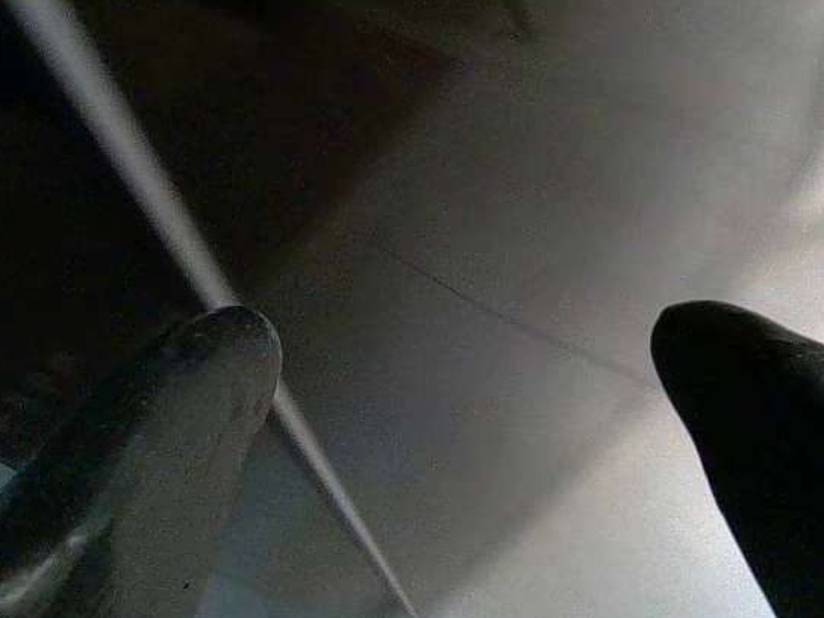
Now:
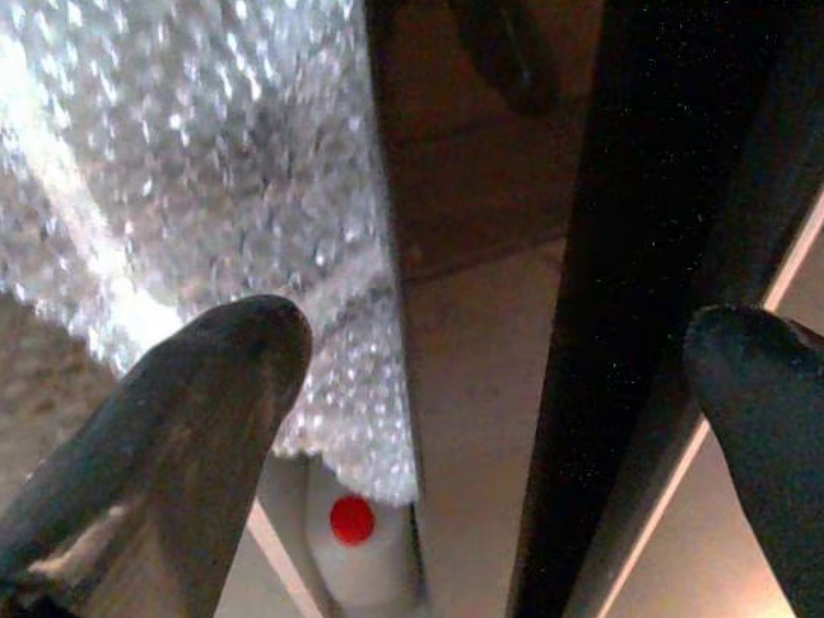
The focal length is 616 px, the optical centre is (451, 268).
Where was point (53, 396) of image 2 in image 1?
out of view
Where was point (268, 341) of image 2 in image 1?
on the gripper
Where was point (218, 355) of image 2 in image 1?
on the gripper
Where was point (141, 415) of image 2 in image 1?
on the gripper
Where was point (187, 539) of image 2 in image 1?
on the gripper
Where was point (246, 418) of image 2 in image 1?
on the gripper
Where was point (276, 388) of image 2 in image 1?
on the gripper
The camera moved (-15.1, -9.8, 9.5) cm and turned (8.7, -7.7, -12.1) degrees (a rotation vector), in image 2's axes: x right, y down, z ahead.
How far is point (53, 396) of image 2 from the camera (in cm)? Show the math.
Match in image 1: out of view, so can't triangulate
Depth by eye ≈ 86.9 cm
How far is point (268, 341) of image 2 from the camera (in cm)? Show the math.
Match in image 1: it moves with the camera, so can't triangulate
Depth by eye ≈ 8.4 cm
